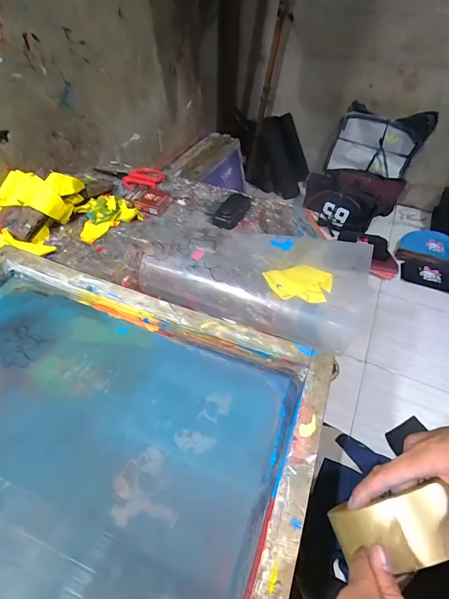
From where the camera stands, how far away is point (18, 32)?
1.905ft

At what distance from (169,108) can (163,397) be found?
922mm

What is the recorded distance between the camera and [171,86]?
3.146 feet

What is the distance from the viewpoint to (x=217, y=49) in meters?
1.652

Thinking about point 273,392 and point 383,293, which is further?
point 383,293

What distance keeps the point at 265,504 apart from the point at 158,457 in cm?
12.7

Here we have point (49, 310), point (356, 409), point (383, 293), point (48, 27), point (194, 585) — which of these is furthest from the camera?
point (383, 293)

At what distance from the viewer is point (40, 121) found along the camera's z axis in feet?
2.181

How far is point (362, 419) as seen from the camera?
3.432 feet

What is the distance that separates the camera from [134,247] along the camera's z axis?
62.2 cm

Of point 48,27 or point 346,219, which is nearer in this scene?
point 48,27

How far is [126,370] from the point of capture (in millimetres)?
449

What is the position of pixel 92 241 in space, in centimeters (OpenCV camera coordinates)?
(-24.8, -11.0, 62.6)

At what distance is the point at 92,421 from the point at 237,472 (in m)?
0.182

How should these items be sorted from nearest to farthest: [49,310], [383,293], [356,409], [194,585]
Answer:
[194,585]
[49,310]
[356,409]
[383,293]

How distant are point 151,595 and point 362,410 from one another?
3.021ft

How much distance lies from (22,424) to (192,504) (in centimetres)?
22.2

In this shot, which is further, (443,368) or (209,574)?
(443,368)

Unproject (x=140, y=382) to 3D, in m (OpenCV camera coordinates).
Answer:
(-0.111, 0.109, 0.437)

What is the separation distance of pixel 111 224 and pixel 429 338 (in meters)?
1.194

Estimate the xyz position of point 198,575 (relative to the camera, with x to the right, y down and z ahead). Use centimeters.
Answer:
(-2.5, 25.8, 31.1)

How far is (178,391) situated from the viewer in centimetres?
43.1

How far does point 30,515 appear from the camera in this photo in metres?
0.336
